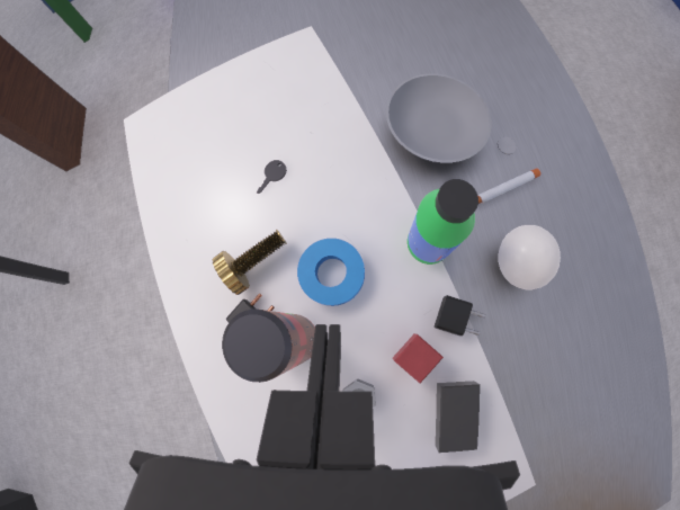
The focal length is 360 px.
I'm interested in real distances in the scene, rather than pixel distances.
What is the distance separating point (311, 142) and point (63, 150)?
1.58 meters

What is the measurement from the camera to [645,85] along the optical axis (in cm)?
125.3

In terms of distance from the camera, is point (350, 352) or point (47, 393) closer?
point (350, 352)

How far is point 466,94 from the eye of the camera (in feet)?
1.29

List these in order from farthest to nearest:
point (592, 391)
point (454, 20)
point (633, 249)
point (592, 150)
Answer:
point (454, 20), point (592, 150), point (633, 249), point (592, 391)

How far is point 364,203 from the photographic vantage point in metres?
0.40

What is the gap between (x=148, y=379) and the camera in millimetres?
1205

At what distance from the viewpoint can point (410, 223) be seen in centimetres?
38.7

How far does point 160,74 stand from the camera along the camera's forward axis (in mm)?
1478

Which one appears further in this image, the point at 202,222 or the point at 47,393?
the point at 47,393

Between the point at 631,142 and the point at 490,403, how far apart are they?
1.58m

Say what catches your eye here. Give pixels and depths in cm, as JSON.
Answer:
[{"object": "can", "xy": [266, 343], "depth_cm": 24.3}, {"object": "charger", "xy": [455, 316], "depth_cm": 34.3}, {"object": "bottle", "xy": [443, 221], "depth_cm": 26.0}, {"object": "bolt", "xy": [244, 262], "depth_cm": 36.3}, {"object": "block", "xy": [418, 358], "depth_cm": 32.7}, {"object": "ball", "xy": [529, 257], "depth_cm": 30.8}]

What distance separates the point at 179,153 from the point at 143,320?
105.9cm

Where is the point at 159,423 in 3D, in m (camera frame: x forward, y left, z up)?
(1.169, 0.696, -0.646)

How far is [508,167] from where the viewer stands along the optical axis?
0.39m

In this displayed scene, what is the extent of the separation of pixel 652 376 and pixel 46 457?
7.228ft

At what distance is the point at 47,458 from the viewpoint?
46.07 inches

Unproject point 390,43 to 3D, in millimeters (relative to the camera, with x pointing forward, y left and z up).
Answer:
(439, -68, 293)
